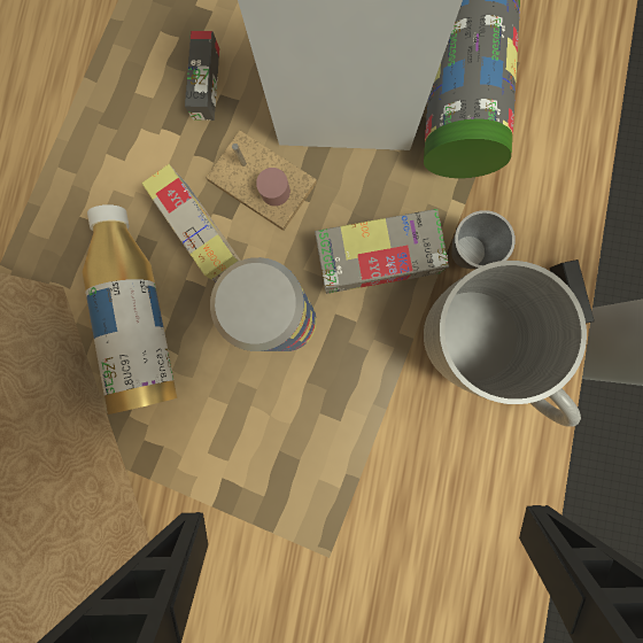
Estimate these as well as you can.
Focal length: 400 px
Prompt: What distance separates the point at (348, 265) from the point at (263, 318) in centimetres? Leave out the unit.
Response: 12.5

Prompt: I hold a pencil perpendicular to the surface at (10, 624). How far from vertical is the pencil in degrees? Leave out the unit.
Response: 90

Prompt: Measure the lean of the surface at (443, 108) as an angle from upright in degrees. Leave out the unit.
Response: 40

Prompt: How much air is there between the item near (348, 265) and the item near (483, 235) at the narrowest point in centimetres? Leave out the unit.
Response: 0.6

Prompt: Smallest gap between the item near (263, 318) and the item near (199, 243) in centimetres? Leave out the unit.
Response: 3.5

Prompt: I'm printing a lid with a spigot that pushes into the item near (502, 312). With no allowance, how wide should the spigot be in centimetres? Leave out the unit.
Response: 8.8

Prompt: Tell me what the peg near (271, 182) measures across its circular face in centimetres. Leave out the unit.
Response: 2.6

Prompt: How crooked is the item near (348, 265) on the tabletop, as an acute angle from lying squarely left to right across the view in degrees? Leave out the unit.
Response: 10

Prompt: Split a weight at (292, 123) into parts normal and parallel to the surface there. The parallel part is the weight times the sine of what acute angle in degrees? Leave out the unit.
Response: 90

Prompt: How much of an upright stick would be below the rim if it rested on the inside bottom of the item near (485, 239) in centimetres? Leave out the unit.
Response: 3.8

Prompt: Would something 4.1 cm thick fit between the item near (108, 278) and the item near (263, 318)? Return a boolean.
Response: true

